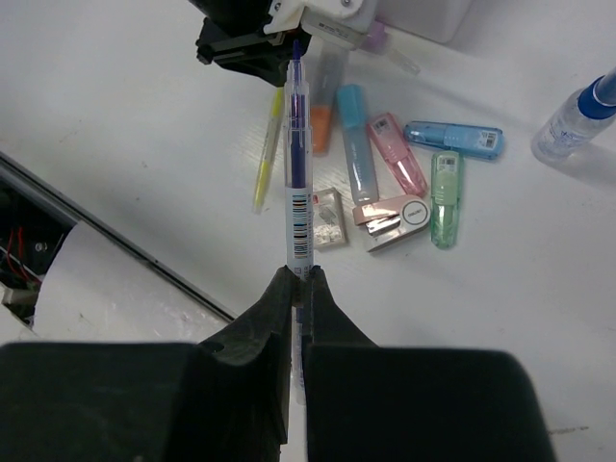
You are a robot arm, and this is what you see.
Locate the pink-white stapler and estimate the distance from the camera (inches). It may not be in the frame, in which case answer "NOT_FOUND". (x=393, y=214), 13.0 in
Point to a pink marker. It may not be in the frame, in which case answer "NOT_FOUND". (x=397, y=154)
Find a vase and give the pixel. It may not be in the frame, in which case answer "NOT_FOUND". NOT_FOUND
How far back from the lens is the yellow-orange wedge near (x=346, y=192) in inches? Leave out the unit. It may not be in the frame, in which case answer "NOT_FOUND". NOT_FOUND
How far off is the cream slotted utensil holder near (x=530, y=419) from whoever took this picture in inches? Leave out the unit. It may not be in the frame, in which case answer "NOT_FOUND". NOT_FOUND
